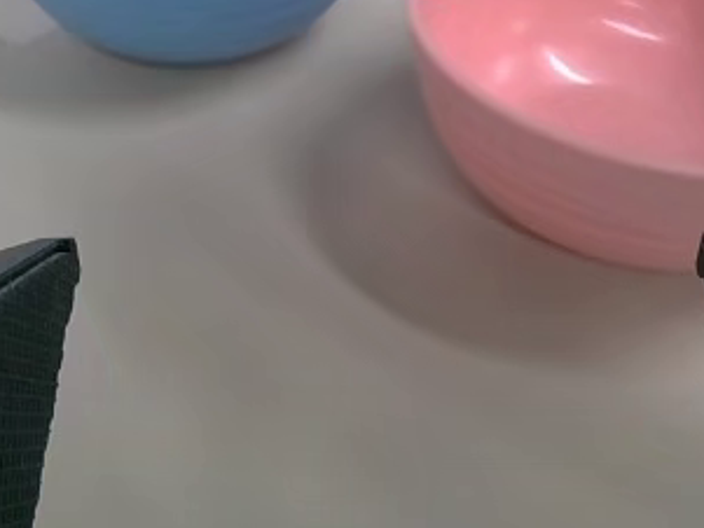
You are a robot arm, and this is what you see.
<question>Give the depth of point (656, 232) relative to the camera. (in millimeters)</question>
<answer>Approximately 207 mm.</answer>
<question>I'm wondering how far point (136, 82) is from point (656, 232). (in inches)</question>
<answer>That's roughly 6.7 in.</answer>
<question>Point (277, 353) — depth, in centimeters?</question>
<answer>About 21.6 cm from the camera.</answer>
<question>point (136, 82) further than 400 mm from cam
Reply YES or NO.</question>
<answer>NO</answer>
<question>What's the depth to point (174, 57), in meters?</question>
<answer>0.287 m.</answer>
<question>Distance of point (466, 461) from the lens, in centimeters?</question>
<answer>That's 19.6 cm.</answer>
